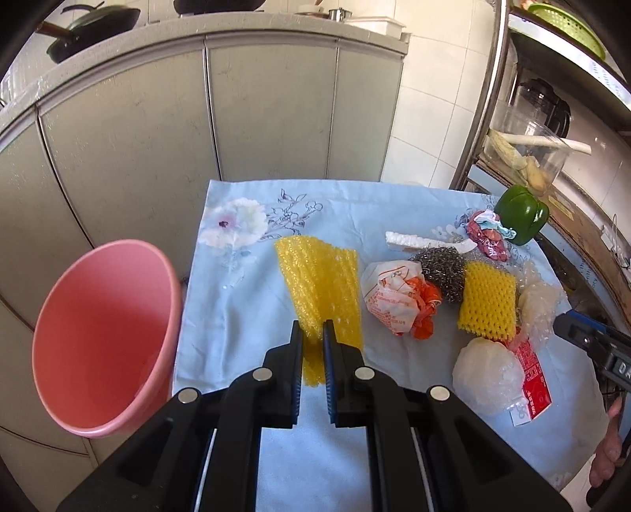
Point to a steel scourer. 441,271
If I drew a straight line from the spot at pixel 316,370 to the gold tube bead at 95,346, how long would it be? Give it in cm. gold tube bead not found
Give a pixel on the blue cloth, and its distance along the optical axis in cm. 236,315, 19.1 cm
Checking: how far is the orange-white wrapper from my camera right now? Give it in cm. 16.8 cm
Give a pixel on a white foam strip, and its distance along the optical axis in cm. 426,241, 22.6 cm
